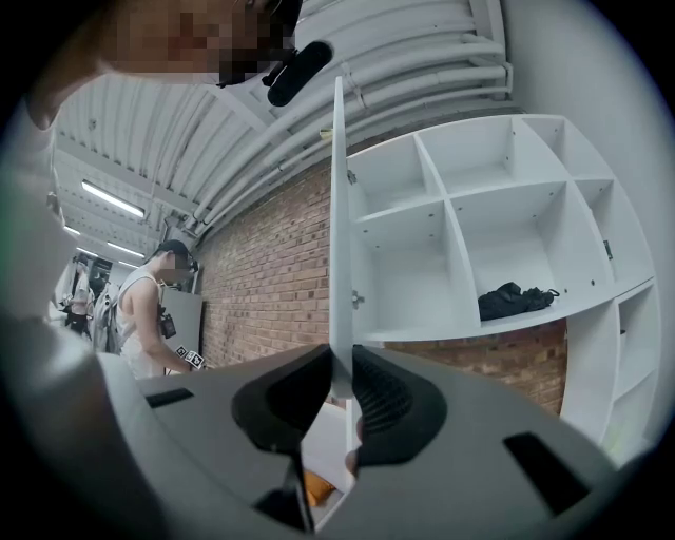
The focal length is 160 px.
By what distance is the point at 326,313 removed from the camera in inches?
30.75

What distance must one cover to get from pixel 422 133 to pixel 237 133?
1.706 metres

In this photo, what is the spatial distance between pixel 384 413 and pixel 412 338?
26.4 centimetres

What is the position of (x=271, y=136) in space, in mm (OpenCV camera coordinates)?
(-509, -972, 922)

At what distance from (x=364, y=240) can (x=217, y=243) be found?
2.309 metres

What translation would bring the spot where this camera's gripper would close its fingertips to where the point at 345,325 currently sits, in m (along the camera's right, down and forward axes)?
(0.010, -0.013, 0.003)

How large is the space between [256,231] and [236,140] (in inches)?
39.98

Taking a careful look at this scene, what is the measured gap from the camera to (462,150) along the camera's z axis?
1.468 feet

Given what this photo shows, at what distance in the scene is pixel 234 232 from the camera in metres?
1.674

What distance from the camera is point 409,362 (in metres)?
0.077

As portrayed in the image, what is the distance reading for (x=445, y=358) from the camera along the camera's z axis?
48.2cm

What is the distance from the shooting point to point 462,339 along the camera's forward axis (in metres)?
0.471

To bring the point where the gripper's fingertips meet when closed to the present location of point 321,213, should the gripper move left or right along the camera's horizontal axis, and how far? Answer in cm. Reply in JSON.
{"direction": "left", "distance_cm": 11.9}

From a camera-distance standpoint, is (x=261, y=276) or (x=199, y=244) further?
(x=199, y=244)

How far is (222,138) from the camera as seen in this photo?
113.1 cm

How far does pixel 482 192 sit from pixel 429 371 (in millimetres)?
452

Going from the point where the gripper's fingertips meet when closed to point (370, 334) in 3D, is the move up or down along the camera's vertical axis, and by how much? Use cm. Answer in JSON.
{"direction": "down", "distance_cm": 9.5}

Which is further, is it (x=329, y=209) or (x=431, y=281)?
(x=329, y=209)

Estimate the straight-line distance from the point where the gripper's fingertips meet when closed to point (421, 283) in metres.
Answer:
0.514

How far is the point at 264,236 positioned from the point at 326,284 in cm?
81.0

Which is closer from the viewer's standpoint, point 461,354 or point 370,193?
point 461,354

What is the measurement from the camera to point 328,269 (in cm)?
84.7

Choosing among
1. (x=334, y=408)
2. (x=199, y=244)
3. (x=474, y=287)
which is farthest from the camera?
(x=199, y=244)

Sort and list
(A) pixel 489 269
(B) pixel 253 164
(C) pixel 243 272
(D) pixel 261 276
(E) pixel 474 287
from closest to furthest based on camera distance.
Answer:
(E) pixel 474 287 → (A) pixel 489 269 → (D) pixel 261 276 → (C) pixel 243 272 → (B) pixel 253 164

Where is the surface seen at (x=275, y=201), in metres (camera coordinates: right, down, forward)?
(-0.599, -0.615, 1.352)

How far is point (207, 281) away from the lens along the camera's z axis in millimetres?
1816

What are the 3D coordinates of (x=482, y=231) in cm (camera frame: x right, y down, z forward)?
(50.6, -13.2, 45.2)
